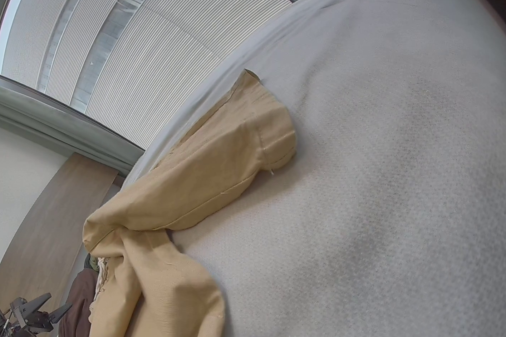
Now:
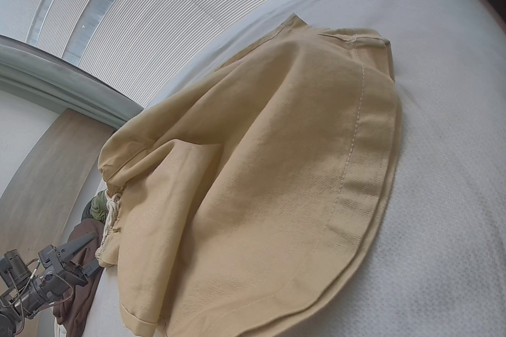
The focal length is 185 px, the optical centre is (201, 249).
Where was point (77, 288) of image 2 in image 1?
[77, 333]
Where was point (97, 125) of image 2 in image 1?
[103, 168]
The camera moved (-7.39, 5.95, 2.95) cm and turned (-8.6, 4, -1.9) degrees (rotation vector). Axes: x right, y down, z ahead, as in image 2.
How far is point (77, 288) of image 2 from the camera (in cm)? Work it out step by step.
In image 1: (77, 333)
Lens distortion: too large to triangulate
Estimated depth ~ 39.4 cm
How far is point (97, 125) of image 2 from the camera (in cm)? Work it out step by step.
In image 1: (103, 168)
Lens distortion: too large to triangulate
Estimated depth ~ 103.8 cm
